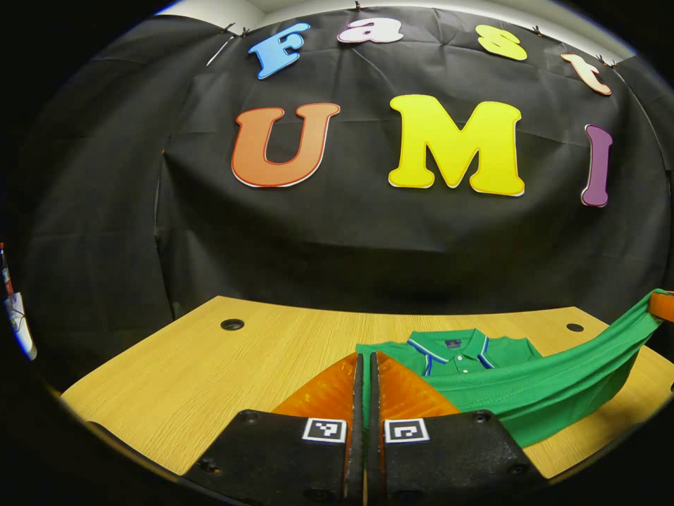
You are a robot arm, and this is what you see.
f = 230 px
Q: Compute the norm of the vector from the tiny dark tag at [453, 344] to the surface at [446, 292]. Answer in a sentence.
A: My estimate is 171 mm.
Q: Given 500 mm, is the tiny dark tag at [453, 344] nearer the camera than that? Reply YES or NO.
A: YES.
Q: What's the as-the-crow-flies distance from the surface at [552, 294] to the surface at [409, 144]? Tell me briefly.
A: Looks like 609 mm.
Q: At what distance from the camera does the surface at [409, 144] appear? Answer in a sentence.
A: The depth is 423 mm.
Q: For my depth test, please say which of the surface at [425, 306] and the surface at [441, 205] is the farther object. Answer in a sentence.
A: The surface at [425, 306] is the more distant one.
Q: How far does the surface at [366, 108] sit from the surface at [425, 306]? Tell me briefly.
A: About 574 mm, straight-line.
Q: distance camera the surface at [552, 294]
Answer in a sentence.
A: The surface at [552, 294] sits about 411 mm away.
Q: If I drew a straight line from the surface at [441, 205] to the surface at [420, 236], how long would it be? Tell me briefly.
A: ~92 mm
